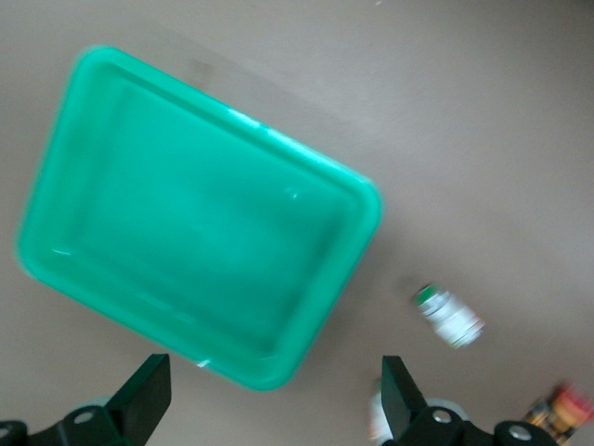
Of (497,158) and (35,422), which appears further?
(35,422)

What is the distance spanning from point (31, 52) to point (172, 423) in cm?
47.3

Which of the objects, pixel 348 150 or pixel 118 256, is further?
pixel 118 256

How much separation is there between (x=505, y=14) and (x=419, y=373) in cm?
38.5

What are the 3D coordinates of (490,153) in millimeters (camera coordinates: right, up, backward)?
(191, 73, -358)

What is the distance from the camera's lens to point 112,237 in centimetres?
42.1

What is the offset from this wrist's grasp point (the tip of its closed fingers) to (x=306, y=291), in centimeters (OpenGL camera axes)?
(1.8, -1.1, -24.5)

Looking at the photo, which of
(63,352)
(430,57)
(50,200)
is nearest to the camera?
(430,57)

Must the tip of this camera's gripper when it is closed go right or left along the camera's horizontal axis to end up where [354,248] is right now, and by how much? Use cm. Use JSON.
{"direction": "right", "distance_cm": 6.6}

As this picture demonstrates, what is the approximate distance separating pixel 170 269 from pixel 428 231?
0.295 m

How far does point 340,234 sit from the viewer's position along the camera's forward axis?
391mm

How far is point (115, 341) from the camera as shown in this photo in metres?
0.453

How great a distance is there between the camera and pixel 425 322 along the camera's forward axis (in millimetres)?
406

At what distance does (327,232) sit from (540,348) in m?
0.275

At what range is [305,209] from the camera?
0.391 meters

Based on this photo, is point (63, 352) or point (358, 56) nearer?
point (358, 56)

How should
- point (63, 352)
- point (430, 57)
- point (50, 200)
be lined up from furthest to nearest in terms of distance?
point (63, 352) > point (50, 200) > point (430, 57)

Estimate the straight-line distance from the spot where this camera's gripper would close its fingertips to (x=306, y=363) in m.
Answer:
0.289

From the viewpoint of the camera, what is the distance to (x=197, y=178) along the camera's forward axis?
0.396 meters

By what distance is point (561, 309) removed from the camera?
39.0 centimetres

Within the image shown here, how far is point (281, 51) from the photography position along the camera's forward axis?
362 millimetres

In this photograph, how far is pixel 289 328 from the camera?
1.376 ft

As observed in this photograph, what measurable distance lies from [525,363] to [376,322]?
0.178 m

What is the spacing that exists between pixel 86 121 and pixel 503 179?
44.3 cm

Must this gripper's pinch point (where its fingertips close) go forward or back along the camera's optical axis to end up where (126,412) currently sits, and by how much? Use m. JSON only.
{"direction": "back", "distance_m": 0.050}

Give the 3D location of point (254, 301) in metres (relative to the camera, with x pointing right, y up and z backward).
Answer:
(-0.053, -0.087, -0.420)

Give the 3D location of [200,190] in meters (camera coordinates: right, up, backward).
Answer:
(-0.111, 0.041, -0.398)
